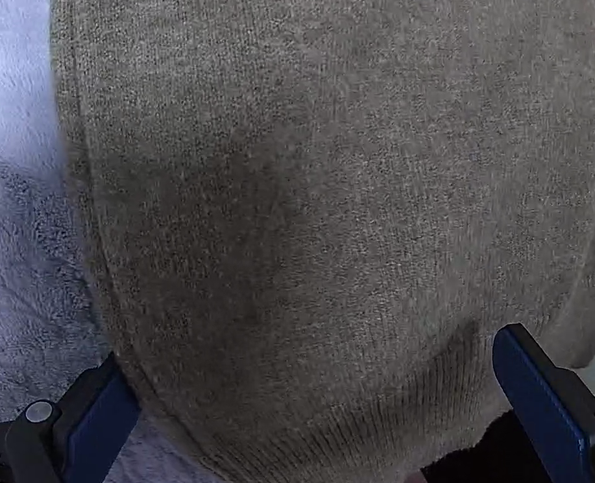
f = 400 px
Please tell me the depth of the grey-brown knit garment @ x=359, y=94 as seen from the camera.
(a) 0.09 metres (b) 0.02 metres (c) 0.04 metres (d) 0.01 metres
-> (a) 0.09 metres
From where this photo was taken, how far away is pixel x=324, y=430?
(a) 0.49 metres (b) 0.24 metres (c) 0.12 metres
-> (c) 0.12 metres
What's farther from the viewpoint: pixel x=211, y=273 or pixel x=478, y=357?
(a) pixel x=478, y=357 (b) pixel x=211, y=273
-> (a) pixel x=478, y=357
For this image, determine the depth of pixel x=390, y=480.
(a) 0.08 metres (b) 0.14 metres
-> (b) 0.14 metres
Which is the closer of the two, pixel x=356, y=28 or pixel x=538, y=233?
(a) pixel x=356, y=28 (b) pixel x=538, y=233
-> (a) pixel x=356, y=28
